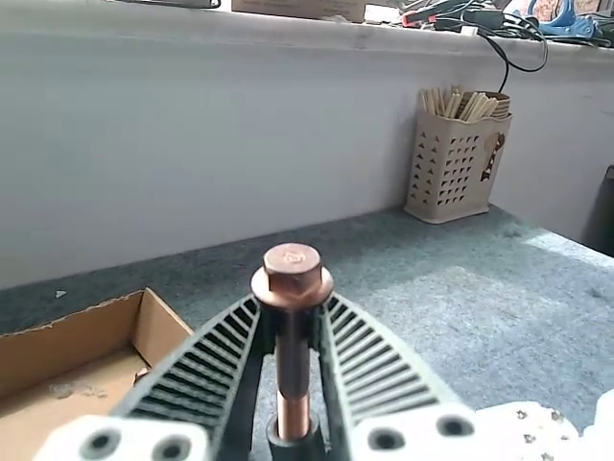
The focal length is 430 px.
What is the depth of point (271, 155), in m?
0.54
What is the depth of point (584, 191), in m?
1.02
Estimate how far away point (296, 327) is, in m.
0.12
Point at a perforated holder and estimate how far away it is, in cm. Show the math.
Pixel: (454, 155)
Opposite edges: (449, 220), (464, 122)
Size in the image = sqrt((464 - 449)^2 + (220 - 122)^2) = 99 px
True size ≈ 15.3 cm
Depth = focal length * true size / size in the image = 430 * 15.3 / 99 = 66.5 cm
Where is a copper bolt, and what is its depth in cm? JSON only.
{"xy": [291, 271], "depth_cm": 11.5}
